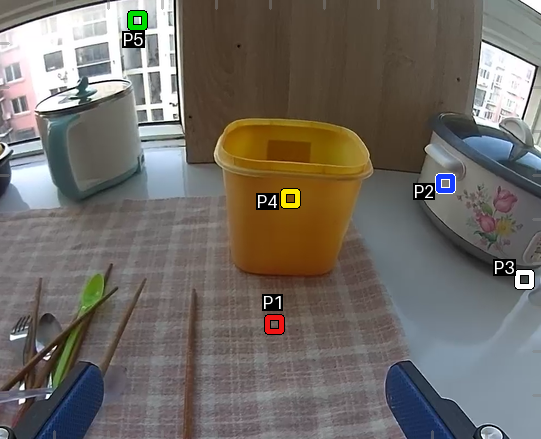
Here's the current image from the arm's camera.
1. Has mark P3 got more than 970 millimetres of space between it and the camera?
No
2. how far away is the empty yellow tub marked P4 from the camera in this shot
The depth is 294 millimetres.
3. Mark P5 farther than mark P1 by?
I'd say 219 millimetres.
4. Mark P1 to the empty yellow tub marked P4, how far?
approx 122 millimetres
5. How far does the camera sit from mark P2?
Mark P2 sits about 411 millimetres away.
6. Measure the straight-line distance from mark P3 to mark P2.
Roughly 203 millimetres in a straight line.
